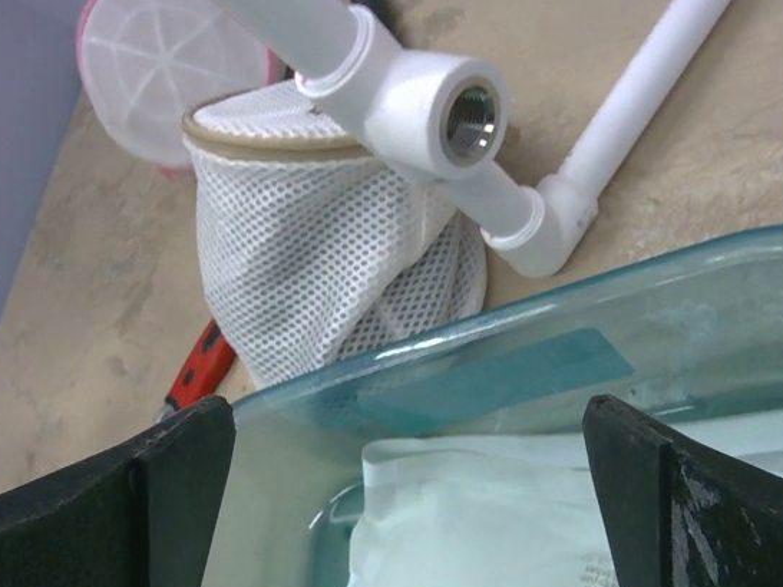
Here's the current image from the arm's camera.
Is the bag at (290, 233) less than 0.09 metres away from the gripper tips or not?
No
